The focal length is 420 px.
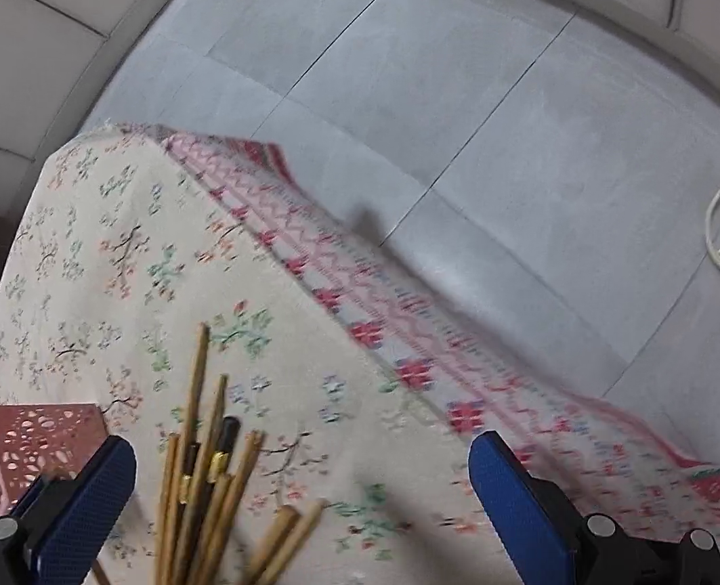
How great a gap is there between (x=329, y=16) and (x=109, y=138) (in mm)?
456

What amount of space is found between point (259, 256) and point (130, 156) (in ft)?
0.648

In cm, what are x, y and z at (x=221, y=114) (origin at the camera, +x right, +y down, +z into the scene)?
(-23.2, -31.8, 66.0)

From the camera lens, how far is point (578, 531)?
2.66 inches

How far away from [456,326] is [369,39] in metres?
0.539

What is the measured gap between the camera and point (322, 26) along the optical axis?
23.68 inches

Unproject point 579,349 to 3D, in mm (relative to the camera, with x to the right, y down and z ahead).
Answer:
(228, 53, 385)

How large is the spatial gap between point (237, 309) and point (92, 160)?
10.52 inches

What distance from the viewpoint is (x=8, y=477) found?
0.166 meters

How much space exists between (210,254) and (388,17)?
530mm

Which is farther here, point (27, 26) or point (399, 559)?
point (27, 26)

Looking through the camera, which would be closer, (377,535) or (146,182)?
(377,535)

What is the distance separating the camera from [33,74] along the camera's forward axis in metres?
0.714

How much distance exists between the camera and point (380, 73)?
0.535 m

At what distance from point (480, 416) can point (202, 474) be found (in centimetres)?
15.9

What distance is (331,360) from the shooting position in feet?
0.614

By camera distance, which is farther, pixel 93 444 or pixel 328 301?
pixel 93 444

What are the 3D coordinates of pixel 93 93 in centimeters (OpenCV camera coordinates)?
(-71.1, -57.8, 89.1)

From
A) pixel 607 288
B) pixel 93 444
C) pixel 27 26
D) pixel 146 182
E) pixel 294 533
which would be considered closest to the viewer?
pixel 294 533

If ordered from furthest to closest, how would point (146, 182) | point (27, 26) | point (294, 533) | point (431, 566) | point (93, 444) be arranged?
point (27, 26)
point (146, 182)
point (93, 444)
point (294, 533)
point (431, 566)

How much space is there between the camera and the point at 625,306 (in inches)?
14.57

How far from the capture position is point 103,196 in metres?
0.306

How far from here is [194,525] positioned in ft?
0.691
